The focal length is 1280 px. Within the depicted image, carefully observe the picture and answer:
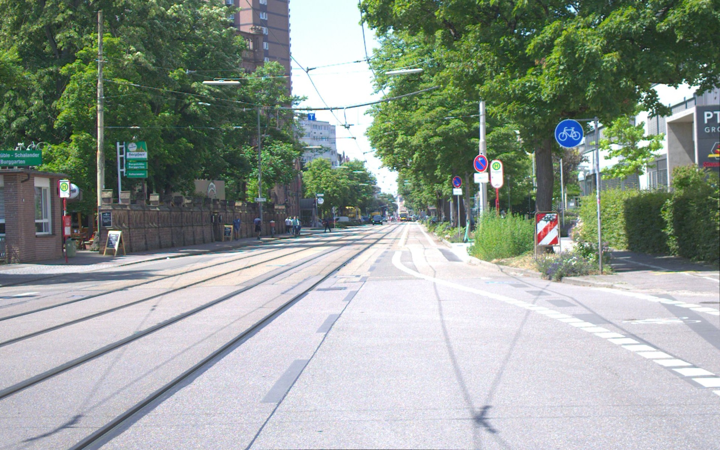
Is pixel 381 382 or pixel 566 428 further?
pixel 381 382

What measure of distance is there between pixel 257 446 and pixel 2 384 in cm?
470

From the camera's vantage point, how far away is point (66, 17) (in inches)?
2627

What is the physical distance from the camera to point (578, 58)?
26.0 metres

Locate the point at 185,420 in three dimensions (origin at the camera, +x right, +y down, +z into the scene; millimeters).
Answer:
(-1283, 1484, 9577)

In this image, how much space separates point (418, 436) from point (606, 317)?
9.36 m

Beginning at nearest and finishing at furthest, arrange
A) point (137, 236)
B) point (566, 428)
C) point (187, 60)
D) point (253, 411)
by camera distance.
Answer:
point (566, 428) < point (253, 411) < point (137, 236) < point (187, 60)

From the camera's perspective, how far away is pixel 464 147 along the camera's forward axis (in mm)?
65001

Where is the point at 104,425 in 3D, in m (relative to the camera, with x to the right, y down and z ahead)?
(-1.90, 1.52, 9.63)

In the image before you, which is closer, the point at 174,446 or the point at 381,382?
the point at 174,446

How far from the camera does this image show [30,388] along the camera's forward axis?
11.9 meters

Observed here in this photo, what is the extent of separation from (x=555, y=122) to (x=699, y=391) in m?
17.7

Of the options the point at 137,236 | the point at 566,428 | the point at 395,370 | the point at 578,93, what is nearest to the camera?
the point at 566,428

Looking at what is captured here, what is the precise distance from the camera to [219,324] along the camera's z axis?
1846 centimetres

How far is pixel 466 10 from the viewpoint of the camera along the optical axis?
3092cm

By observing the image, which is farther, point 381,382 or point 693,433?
point 381,382

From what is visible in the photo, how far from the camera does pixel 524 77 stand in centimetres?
3049

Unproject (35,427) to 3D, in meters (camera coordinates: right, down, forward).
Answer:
(-2.39, 1.53, 9.54)

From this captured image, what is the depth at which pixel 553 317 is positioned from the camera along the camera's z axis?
58.4ft

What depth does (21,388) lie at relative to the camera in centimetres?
1189

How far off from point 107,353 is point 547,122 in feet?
48.1

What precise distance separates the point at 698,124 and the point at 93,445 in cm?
5493

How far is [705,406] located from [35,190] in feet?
134
